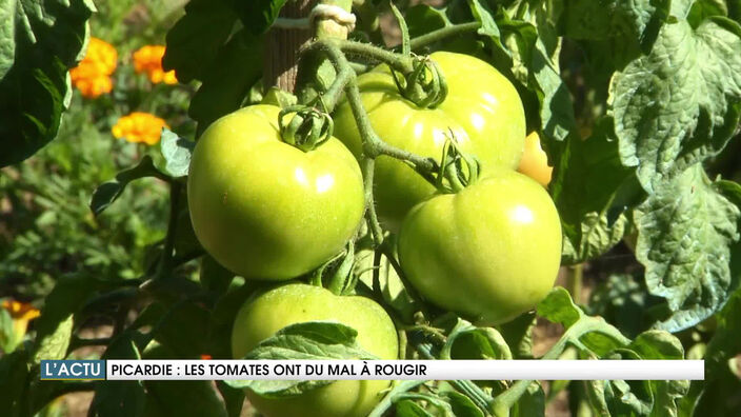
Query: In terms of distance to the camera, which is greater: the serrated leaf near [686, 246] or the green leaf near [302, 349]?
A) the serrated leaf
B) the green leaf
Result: A
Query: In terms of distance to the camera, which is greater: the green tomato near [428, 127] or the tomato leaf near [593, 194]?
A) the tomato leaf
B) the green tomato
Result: A
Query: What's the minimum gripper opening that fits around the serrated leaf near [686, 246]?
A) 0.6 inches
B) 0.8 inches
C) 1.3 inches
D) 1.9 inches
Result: D
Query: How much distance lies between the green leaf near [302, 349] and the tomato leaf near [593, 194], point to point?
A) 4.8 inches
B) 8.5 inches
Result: B
